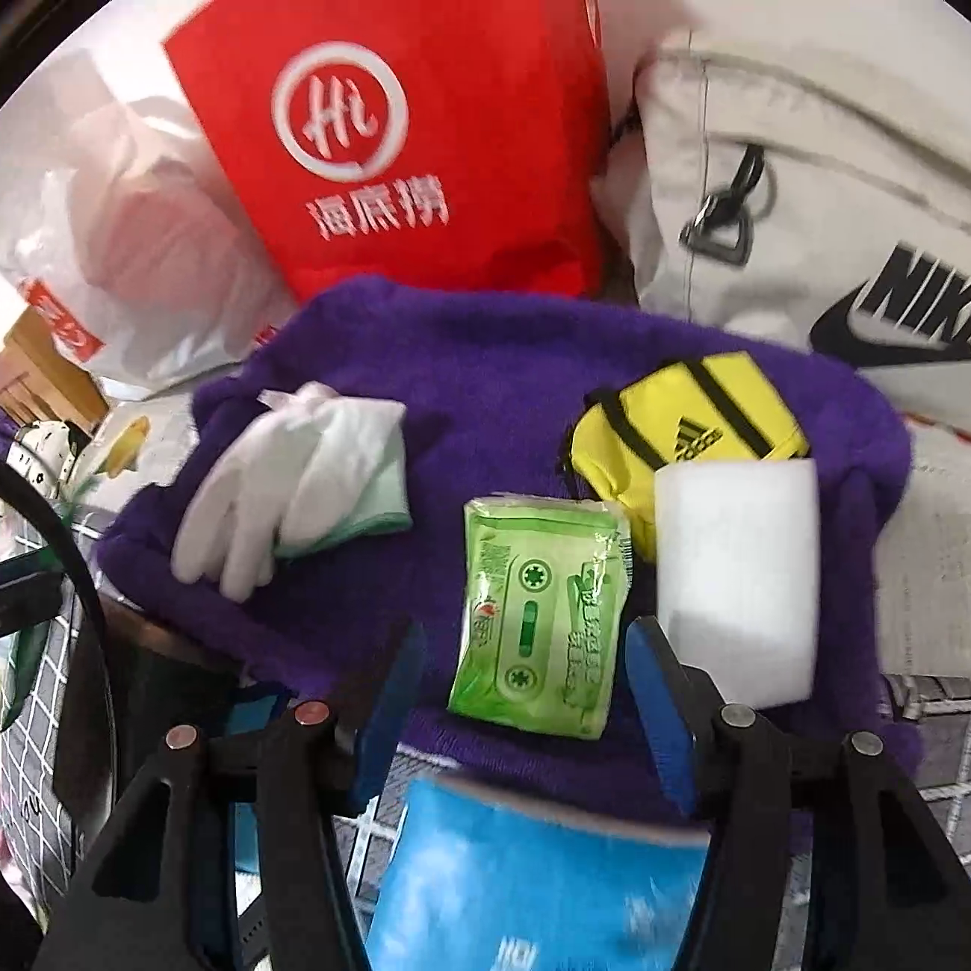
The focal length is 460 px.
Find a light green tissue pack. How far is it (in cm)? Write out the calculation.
Location: (544, 619)
Edges: (532, 732), (551, 498)
Span in pixels = sqrt((551 - 532)**2 + (732 - 498)**2) = 235 px
Actual span ~ 7.5 cm
Distance = focal length * actual span / span in pixels = 460 * 7.5 / 235 = 14.7 cm
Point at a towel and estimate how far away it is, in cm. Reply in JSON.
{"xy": [500, 358], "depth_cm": 24.2}
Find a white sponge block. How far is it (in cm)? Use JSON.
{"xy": [735, 574], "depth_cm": 12.6}
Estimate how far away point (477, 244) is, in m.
0.219
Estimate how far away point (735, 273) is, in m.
0.179
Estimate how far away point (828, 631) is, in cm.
13.2
